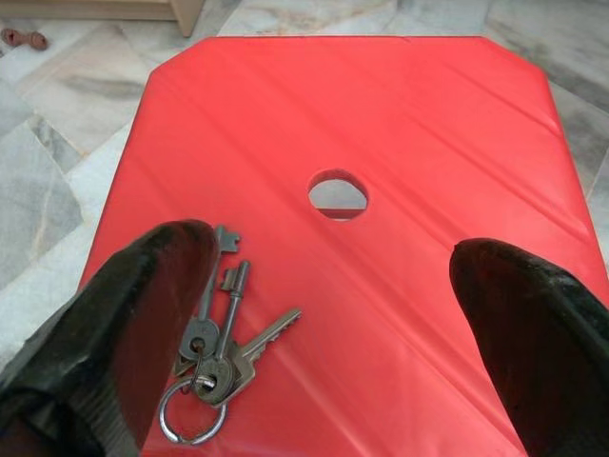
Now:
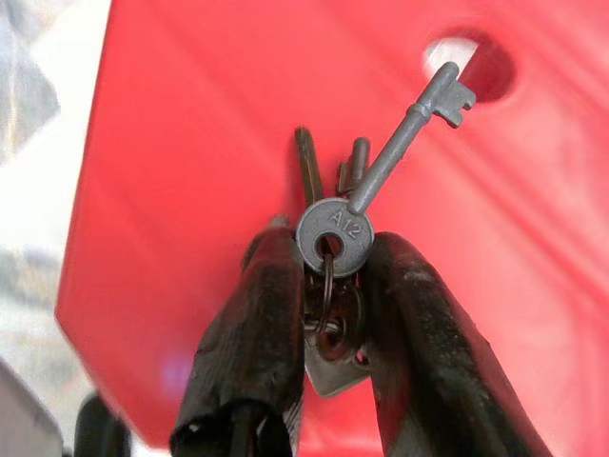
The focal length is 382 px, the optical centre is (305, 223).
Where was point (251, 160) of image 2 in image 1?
hidden
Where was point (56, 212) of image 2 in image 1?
hidden
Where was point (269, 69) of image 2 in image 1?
[217, 209]
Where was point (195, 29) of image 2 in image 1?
[177, 187]
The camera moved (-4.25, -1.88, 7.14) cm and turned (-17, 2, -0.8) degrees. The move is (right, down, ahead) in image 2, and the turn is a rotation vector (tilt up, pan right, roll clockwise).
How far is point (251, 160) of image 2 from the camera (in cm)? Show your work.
Same point in image 1: hidden, so can't triangulate
Depth by eye ≈ 11.5 cm
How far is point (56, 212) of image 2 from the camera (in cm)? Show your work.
Same point in image 1: hidden, so can't triangulate
Depth by eye ≈ 55.5 cm
